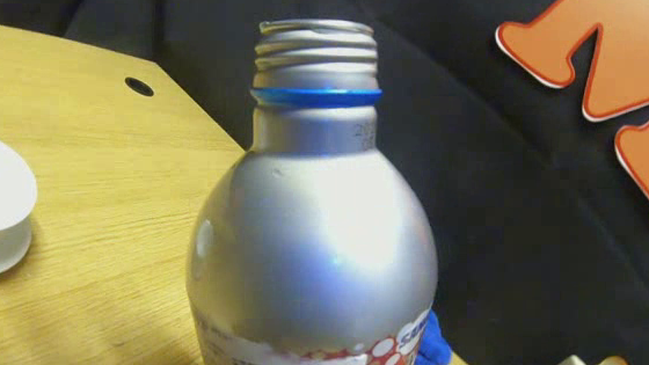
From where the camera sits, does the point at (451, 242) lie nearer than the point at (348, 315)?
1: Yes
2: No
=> 2
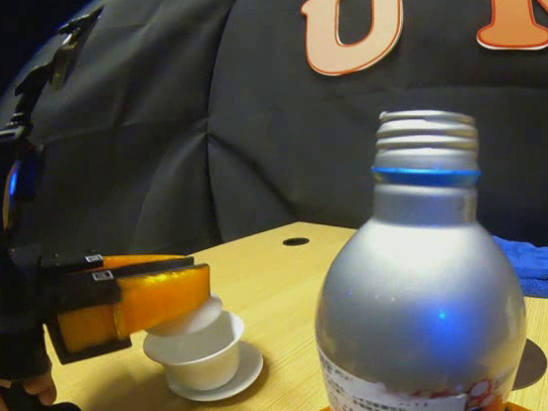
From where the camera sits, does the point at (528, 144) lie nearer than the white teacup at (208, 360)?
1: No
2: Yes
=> 1
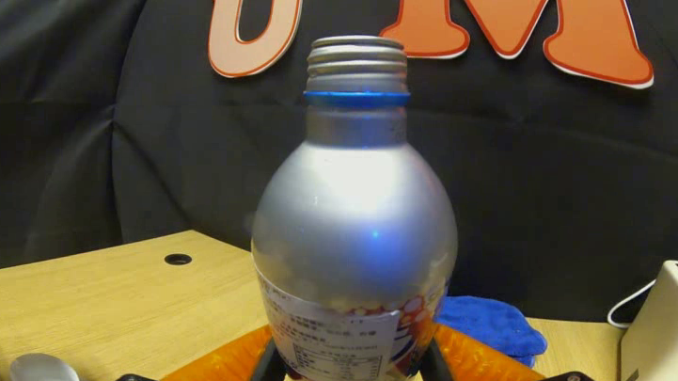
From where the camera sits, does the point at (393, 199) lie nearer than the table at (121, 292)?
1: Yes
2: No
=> 1
